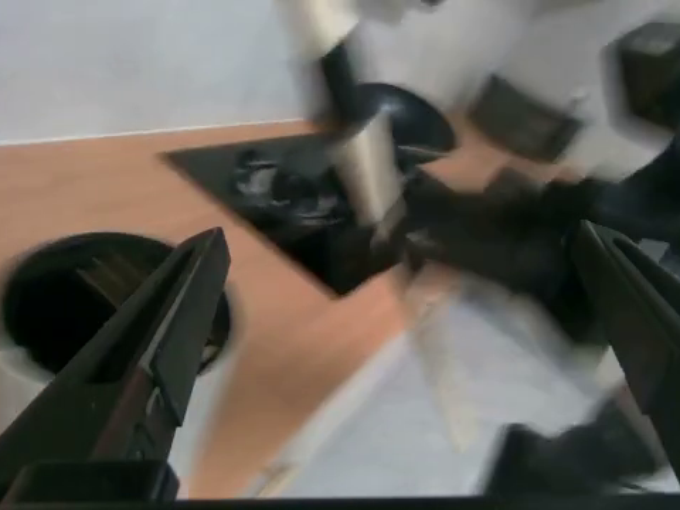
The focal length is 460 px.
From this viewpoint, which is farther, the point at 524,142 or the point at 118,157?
the point at 524,142

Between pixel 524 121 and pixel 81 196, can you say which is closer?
pixel 81 196

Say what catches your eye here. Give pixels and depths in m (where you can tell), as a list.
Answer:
- knife (367, 162)
- black cooktop (271, 179): 0.913 m
- holder (57, 306): 0.284 m

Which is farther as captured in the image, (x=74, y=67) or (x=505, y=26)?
(x=505, y=26)

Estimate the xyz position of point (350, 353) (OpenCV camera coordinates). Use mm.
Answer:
(15, 137, 641)

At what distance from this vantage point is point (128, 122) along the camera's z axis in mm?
856

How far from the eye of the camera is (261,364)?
55.3 centimetres

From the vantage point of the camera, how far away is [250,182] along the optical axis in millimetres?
875

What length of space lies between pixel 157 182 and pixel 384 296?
1.388 feet

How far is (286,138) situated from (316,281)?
453 millimetres

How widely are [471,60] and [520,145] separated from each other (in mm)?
369

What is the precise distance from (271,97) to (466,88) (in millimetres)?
926

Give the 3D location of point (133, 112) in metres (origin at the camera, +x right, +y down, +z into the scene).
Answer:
(-0.372, -0.258, 0.855)

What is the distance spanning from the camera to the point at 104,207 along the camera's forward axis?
667 mm

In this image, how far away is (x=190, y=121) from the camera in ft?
3.142

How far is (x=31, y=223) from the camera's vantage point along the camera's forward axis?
23.02 inches

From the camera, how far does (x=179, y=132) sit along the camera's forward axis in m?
0.942

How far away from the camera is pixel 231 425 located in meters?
0.471
